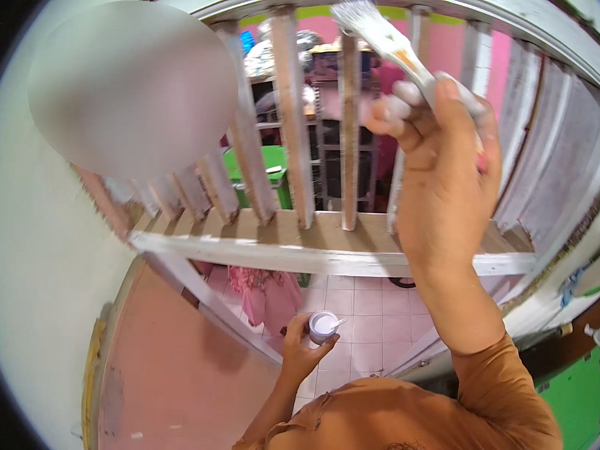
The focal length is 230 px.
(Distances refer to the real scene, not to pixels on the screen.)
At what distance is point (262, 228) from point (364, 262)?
16.3cm

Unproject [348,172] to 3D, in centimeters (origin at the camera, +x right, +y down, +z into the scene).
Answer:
(5.6, -6.2, 26.3)

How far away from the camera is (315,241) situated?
1.086 ft

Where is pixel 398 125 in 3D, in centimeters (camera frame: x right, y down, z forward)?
(6.4, -6.7, 13.3)

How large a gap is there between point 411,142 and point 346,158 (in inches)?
4.40

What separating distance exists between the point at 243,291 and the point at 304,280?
3.887ft

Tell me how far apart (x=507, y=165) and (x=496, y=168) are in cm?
15.6

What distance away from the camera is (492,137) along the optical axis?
0.332 feet

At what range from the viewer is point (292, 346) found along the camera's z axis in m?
0.400

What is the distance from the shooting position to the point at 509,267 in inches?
9.76

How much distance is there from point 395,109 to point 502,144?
0.208 meters

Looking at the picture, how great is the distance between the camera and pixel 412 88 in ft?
0.364

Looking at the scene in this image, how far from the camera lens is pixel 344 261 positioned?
31.4 centimetres

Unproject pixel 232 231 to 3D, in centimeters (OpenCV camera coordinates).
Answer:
(-11.2, 1.1, 37.2)

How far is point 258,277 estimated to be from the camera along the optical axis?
1238 mm

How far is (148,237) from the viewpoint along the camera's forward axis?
1.338ft

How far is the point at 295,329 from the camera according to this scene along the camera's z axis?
417 millimetres

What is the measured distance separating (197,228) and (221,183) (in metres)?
0.111
